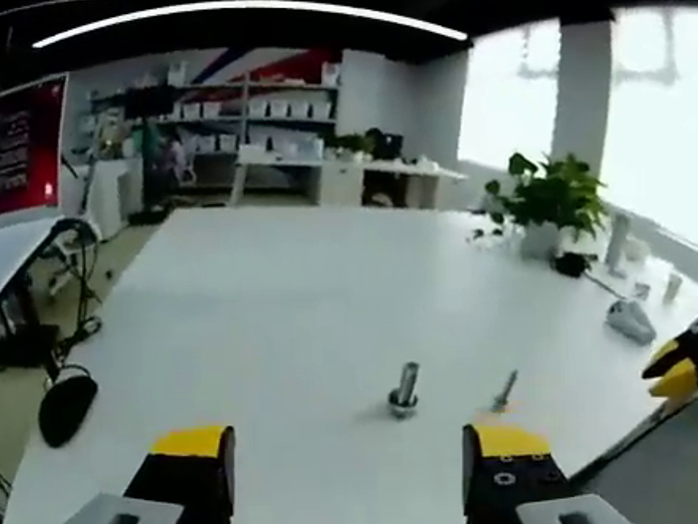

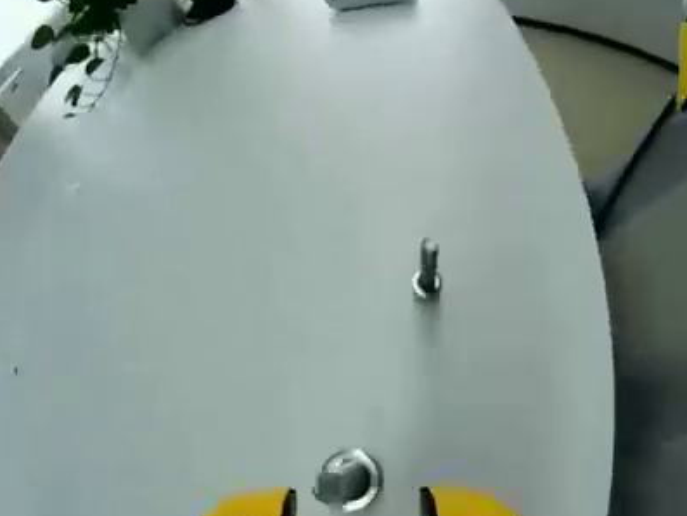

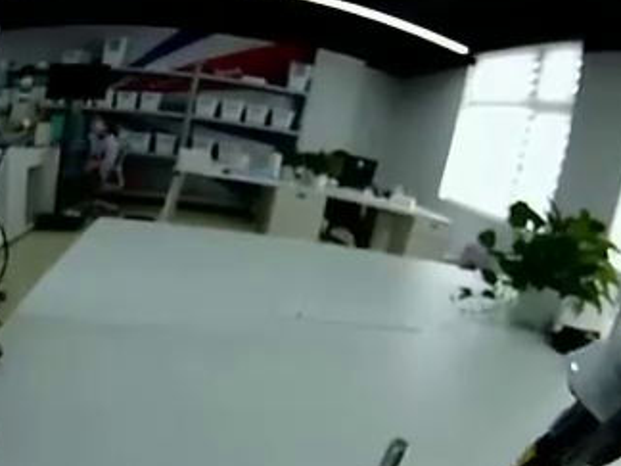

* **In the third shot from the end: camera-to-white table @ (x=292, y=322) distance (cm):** 53
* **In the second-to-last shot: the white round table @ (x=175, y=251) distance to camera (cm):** 31
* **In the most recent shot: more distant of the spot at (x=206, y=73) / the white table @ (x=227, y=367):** spot at (x=206, y=73)
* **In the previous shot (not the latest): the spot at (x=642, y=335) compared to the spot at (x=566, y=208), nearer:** spot at (x=642, y=335)
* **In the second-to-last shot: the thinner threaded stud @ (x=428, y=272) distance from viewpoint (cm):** 21
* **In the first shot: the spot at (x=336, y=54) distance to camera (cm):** 523
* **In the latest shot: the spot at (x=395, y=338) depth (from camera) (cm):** 72
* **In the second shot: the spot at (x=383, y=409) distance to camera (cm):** 21
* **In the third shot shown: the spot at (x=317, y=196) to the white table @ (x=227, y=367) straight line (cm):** 273
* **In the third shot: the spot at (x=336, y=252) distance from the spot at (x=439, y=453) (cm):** 89
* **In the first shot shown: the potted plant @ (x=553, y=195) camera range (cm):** 92
